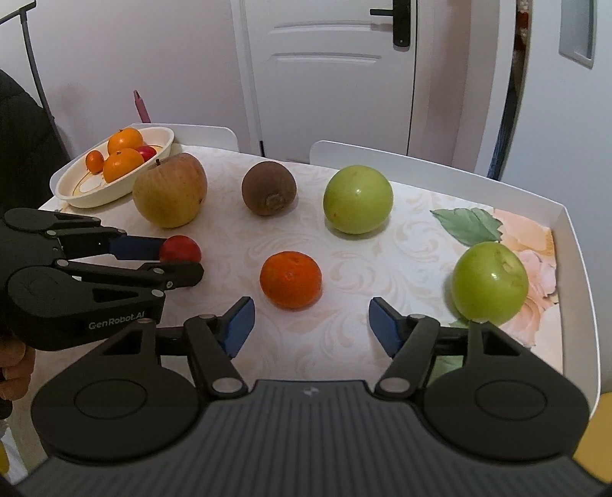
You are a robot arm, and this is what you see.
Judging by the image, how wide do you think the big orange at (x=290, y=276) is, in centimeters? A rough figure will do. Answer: 4
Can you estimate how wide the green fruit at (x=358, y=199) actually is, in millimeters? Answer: 54
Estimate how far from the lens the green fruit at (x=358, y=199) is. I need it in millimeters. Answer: 203
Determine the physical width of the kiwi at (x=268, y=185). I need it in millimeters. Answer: 48
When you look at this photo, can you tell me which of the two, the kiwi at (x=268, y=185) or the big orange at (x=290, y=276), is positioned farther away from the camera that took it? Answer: kiwi
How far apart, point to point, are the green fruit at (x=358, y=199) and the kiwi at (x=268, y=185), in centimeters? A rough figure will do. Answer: 8
